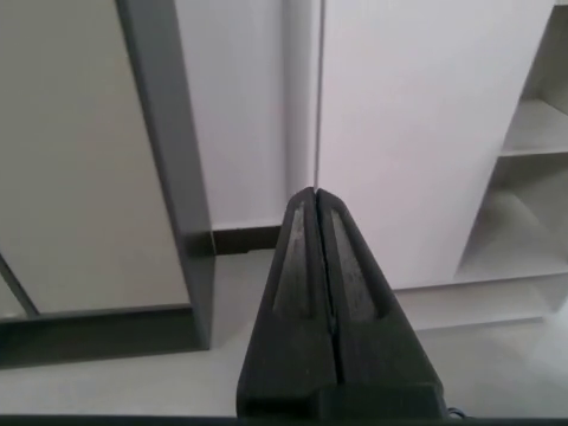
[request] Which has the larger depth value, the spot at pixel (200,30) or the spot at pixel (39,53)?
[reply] the spot at pixel (200,30)
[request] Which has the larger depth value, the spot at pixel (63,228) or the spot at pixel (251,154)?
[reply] the spot at pixel (251,154)
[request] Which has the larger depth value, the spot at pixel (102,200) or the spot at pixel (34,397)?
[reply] the spot at pixel (34,397)
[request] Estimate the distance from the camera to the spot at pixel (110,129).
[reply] 16.3 inches
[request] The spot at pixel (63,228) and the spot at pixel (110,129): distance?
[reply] 6.2 inches
